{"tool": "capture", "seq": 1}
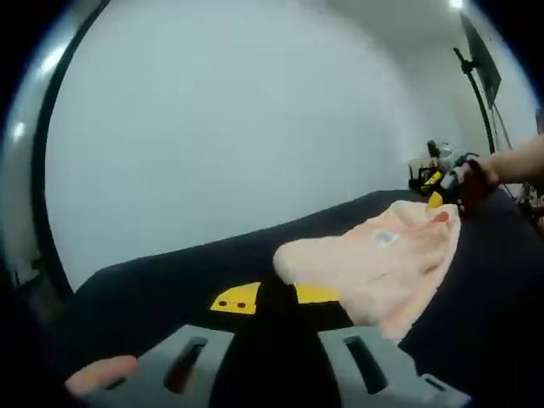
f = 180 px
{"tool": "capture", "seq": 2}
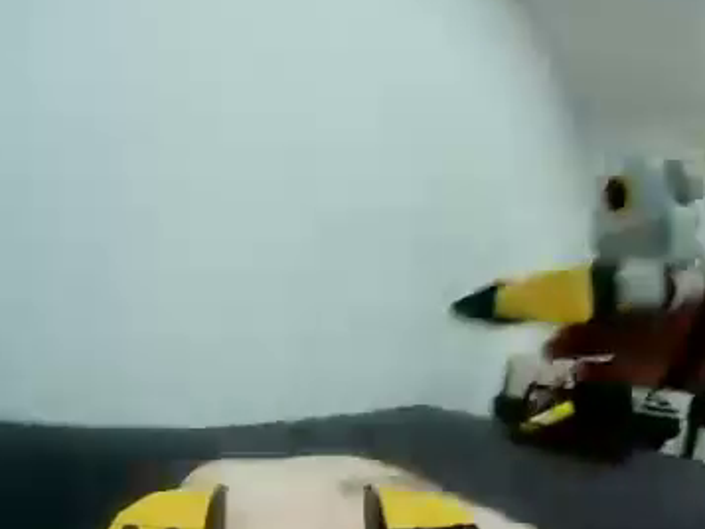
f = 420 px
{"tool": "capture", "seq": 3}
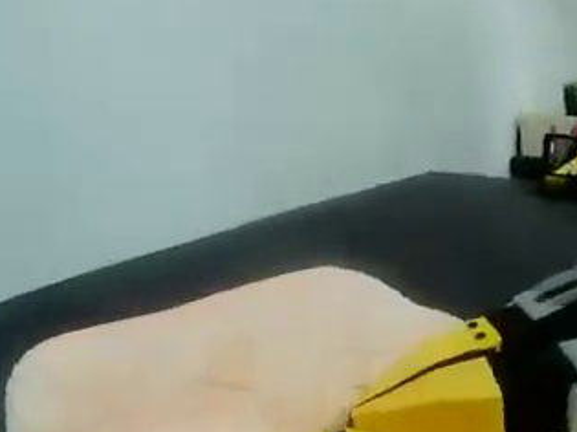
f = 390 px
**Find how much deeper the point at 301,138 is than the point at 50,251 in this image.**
Around 20.2 centimeters deeper.

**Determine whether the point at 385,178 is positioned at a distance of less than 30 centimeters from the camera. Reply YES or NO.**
NO

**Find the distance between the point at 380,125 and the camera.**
Depth: 65.8 centimeters.

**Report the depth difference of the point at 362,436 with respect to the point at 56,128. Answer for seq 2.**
24.9 centimeters more distance.

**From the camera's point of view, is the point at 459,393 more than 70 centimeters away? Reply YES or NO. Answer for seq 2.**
YES

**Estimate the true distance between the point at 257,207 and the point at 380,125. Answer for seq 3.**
About 28.5 centimeters apart.

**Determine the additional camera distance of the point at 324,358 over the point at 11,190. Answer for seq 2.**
Around 37.1 centimeters, I think.

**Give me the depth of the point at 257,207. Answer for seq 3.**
Close to 52.0 centimeters.

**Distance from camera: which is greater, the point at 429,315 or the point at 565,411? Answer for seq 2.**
I'd go with the point at 429,315.

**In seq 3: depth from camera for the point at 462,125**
84.0 centimeters from the camera.

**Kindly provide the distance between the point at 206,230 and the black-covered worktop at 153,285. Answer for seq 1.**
approx 23.2 centimeters

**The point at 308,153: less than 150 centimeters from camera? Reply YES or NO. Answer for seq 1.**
YES

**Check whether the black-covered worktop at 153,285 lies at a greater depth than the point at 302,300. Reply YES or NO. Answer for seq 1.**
YES

